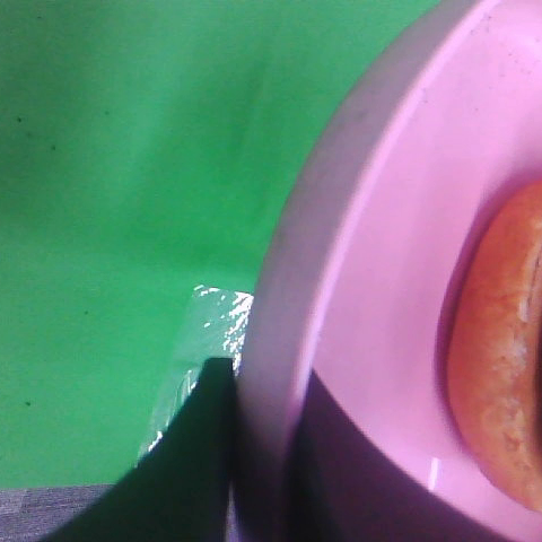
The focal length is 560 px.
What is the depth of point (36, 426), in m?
0.259
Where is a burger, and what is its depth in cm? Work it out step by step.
Location: (527, 338)
Edges: (525, 186), (525, 506)
Span in pixels = 506 - 186 = 320 px
Real span ≈ 8.8 cm
Depth = focal length · real span / span in pixels = 560 · 8.8 / 320 = 15.4 cm
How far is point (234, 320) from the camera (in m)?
0.319
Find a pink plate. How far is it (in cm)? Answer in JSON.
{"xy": [358, 293], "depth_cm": 13.5}
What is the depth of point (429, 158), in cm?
14.0
